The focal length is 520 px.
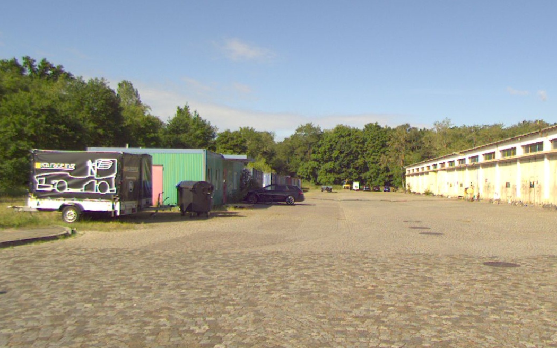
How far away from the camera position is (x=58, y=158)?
59.2 feet

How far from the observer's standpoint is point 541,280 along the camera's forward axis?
7.59 metres

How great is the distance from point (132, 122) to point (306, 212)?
59792 millimetres

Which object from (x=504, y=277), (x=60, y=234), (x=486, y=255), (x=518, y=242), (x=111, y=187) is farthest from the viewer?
(x=111, y=187)

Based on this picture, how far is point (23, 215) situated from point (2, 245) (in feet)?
15.8

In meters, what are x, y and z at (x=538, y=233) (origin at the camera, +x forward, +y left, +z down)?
(14.61, -7.55, 1.67)

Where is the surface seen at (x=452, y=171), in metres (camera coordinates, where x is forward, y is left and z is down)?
(68.33, -23.29, -0.37)

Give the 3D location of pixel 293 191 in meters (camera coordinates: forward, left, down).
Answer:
(37.38, -1.12, 1.24)

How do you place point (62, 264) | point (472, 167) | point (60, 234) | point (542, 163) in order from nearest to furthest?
point (62, 264) < point (60, 234) < point (542, 163) < point (472, 167)

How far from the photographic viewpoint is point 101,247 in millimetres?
11025

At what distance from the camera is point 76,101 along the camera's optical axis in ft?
202

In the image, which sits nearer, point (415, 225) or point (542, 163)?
point (415, 225)

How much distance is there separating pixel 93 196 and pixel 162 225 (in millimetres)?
3950

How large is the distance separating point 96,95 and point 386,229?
2097 inches

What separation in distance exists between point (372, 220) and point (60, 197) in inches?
417

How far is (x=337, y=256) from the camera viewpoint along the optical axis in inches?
379

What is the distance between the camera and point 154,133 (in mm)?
81039

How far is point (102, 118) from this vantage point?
2573 inches

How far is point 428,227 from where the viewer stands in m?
16.2

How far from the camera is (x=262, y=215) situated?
19865 mm

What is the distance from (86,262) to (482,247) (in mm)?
8128

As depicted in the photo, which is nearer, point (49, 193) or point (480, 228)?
point (480, 228)

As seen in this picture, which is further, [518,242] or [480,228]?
[480,228]
